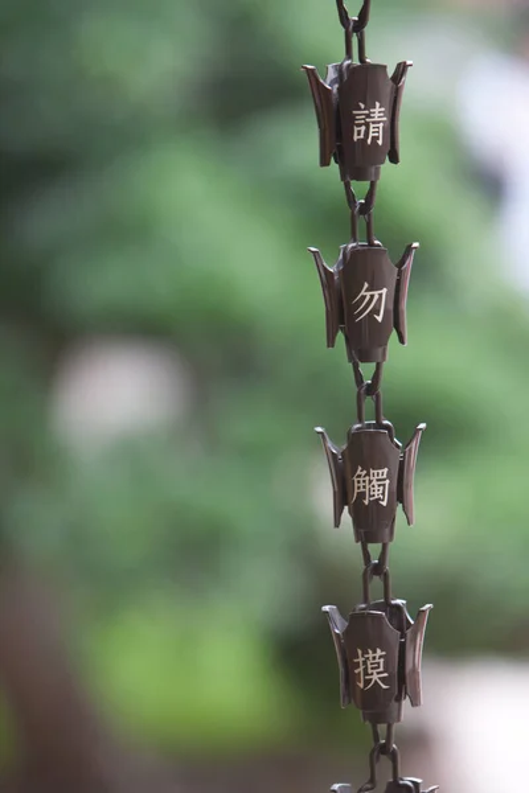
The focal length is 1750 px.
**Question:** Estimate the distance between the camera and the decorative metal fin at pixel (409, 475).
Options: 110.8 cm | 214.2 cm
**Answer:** 110.8 cm

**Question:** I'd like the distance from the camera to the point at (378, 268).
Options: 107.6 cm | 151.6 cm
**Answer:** 107.6 cm

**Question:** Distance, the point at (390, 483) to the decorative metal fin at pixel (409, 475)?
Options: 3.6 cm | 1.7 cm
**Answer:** 1.7 cm

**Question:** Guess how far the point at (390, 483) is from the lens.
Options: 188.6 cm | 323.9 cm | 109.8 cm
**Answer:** 109.8 cm

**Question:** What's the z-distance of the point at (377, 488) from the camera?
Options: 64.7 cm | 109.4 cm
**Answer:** 109.4 cm

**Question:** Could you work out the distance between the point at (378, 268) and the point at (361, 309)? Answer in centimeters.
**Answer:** 2.7 cm

